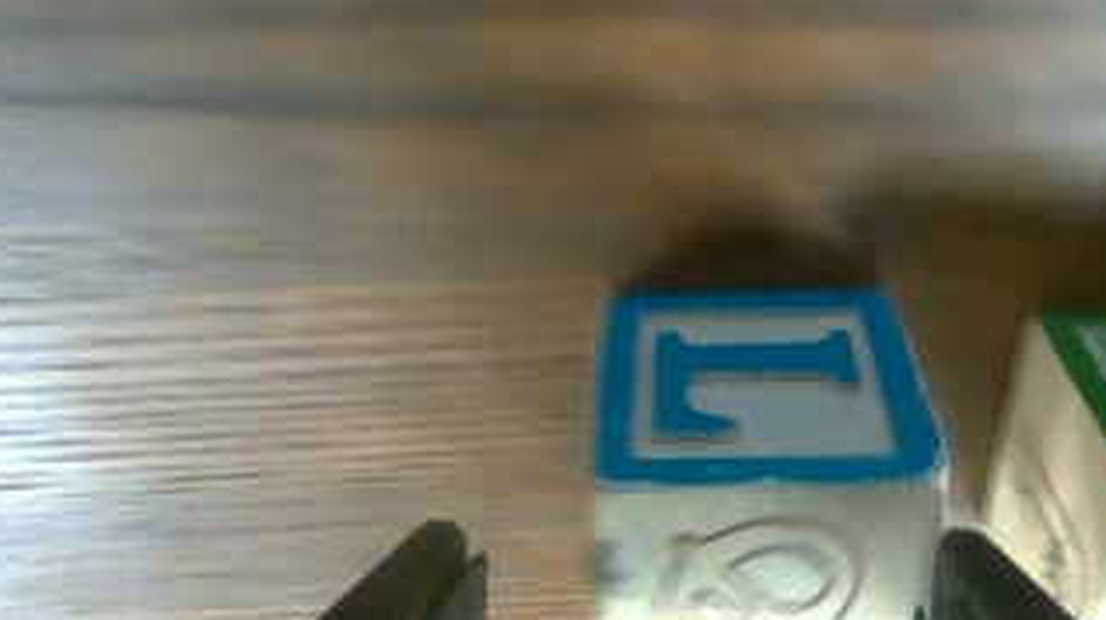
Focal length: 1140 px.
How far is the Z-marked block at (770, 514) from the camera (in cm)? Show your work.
True size ≈ 2.8 cm
Endpoints: (596, 514), (939, 514)
Apparent size = 939 − 596 = 343 px
Distance = focal length × true size ÷ apparent size = 1140 × 2.8 ÷ 343 = 9.3 cm
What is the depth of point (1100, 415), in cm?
10.4
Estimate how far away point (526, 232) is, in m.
0.115
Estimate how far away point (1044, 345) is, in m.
0.117
